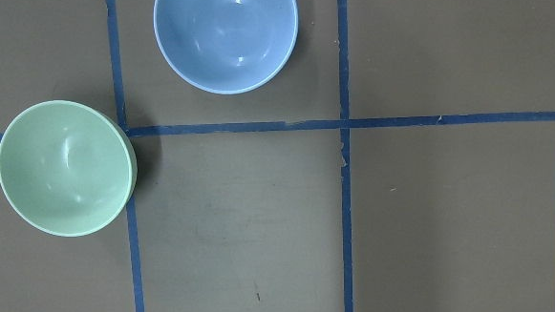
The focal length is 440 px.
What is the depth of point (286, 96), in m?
0.473
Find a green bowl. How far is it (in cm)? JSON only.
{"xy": [65, 167], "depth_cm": 47.8}
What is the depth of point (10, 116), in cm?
48.6
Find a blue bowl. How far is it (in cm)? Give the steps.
Pixel: (226, 17)
Endpoints: (154, 18), (298, 18)
Apparent size = 298 - 154 = 144 px
Actual size: about 13.5 cm
Depth = focal length * actual size / apparent size = 440 * 13.5 / 144 = 41.2 cm
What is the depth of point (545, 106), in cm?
46.6
